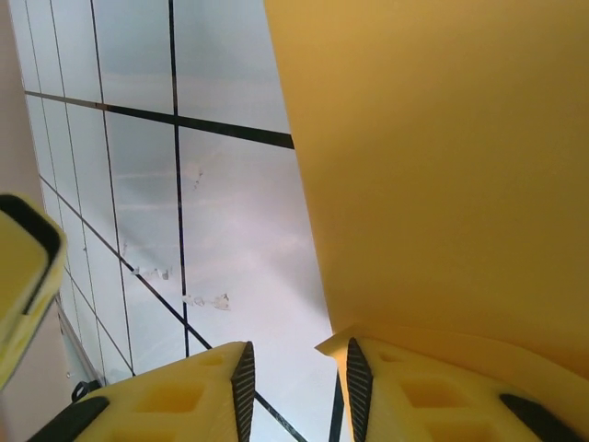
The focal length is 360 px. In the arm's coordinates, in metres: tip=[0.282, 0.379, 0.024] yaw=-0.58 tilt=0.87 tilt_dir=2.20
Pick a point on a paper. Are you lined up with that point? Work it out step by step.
Paper: pixel (442, 166)
Where the gripper would land if it went straight down: (337, 341)
Gap right in the image ≈ 0.028 m
Gap up in the image ≈ 0.048 m
Image right, in the arm's axes = (cos(yaw), sin(yaw)) = (cos(-0.58), sin(-0.58)) = (0.836, -0.548)
Image up, in the arm's axes = (-sin(yaw), cos(yaw)) = (0.548, 0.836)
Move = gap right × image right + gap up × image up = 0.028 × (0.836, -0.548) + 0.048 × (0.548, 0.836) = (0.050, 0.025) m
Goal = tip + move = (0.282, 0.379) + (0.050, 0.025) = (0.332, 0.404) m
Length of the move = √(0.050² + 0.025²) = 0.056 m
Lined up (within 0.02 m)? 0.056 ≥ 0.02, so no
